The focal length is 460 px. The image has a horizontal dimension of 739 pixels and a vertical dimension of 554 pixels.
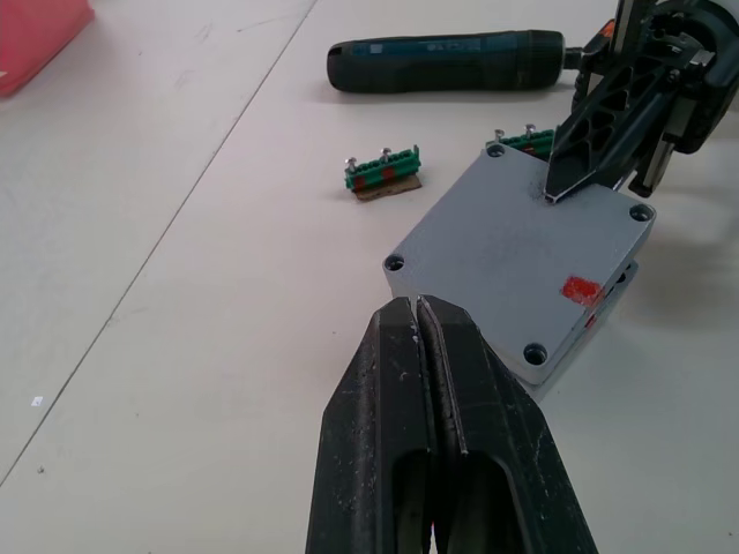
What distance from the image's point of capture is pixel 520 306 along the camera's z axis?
0.511 feet

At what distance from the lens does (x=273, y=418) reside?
8.10 inches

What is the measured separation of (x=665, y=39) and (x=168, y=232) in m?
0.280

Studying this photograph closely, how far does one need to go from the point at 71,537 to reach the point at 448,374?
20.3 cm

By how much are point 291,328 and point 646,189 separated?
19.3 cm

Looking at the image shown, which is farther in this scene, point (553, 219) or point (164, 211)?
point (164, 211)

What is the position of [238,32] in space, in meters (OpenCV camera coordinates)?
(-0.133, -0.244, 0.459)

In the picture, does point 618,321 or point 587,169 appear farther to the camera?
point 618,321

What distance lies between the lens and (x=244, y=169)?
321 millimetres

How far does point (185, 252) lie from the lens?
0.279 metres

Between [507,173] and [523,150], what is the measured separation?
100 mm

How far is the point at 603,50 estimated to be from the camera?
0.196 m

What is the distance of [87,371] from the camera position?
0.771 feet

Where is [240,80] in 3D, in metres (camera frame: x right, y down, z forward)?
(-0.113, -0.170, 0.399)

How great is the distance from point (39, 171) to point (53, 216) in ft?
0.215

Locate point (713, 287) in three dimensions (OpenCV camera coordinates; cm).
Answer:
(16.9, 0.7, 22.1)

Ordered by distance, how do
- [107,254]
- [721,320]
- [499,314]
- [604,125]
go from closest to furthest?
[499,314] < [604,125] < [721,320] < [107,254]

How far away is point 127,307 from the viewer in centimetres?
25.7

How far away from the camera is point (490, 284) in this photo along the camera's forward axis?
163 millimetres

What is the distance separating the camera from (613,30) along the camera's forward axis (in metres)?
0.194

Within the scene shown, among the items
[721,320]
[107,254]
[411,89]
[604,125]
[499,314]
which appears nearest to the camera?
[499,314]

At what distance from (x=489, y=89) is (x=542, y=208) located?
200 millimetres

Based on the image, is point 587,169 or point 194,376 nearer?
point 587,169
